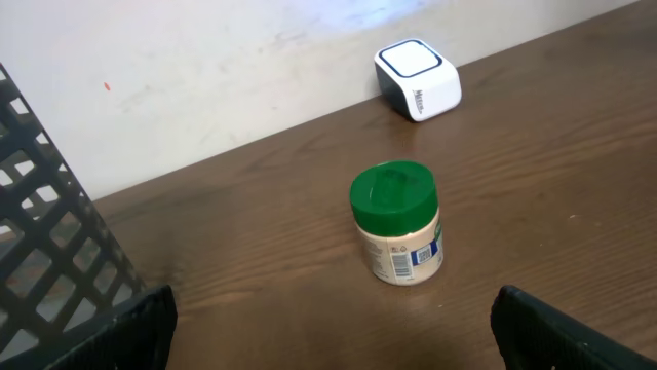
how far ahead along the gripper direction is the barcode @ (399, 264)
Answer in inches. Approximately 5.4 inches.
Sideways adjustment for the barcode @ (399, 264), in inches? Best guess: 2.1 inches right.
